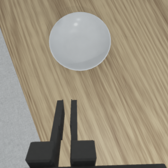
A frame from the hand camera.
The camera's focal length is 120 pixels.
Query: Compared with the surface at (1, 88), is the surface at (73, 55) closer to the camera? True or false?
Result: True
Query: Hey, which is nearer the camera, the bowl seen at (80, 41) or the surface at (4, 99)?
Result: bowl seen at (80, 41)
Query: How far is the surface at (117, 21) from me, looking through this camera in m? Leave out the unit.
Result: 0.380
Query: Looking at this photo, what's the depth of the surface at (40, 78) in m? Leave out the unit.
Result: 0.353
Query: Quick check: how far is the bowl seen at (80, 41) from the surface at (17, 35) in m? Leave out the unit.
Result: 0.203
Query: Please report the distance between the lens and the surface at (7, 58). Answer in m. Leave out the unit.
Result: 1.269
Query: How far off is the surface at (7, 58) from the surface at (40, 78) in m? Leave out the unit.
Result: 1.196
Query: Report the depth value at the surface at (17, 35). Answer in m. Leave out the unit.
Result: 0.368
